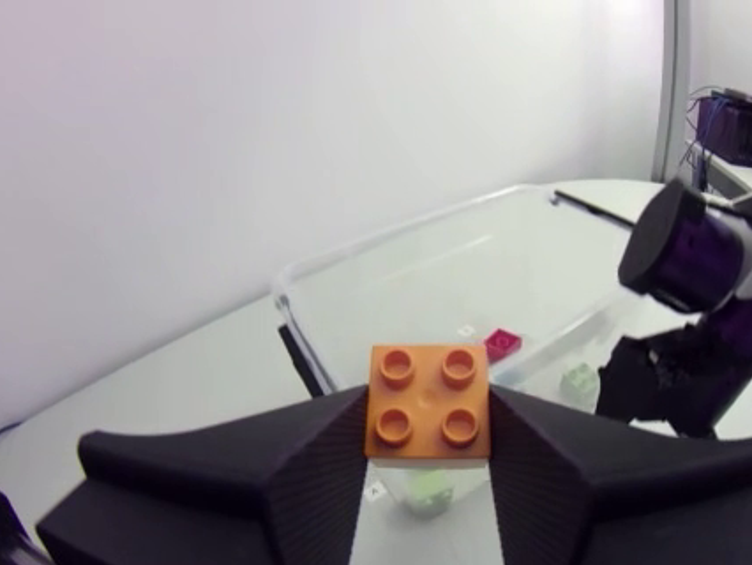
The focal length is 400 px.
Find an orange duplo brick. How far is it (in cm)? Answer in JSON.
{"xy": [429, 378], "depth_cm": 10.1}
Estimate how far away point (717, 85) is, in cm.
144.5
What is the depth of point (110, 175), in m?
0.373
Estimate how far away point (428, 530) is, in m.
0.285
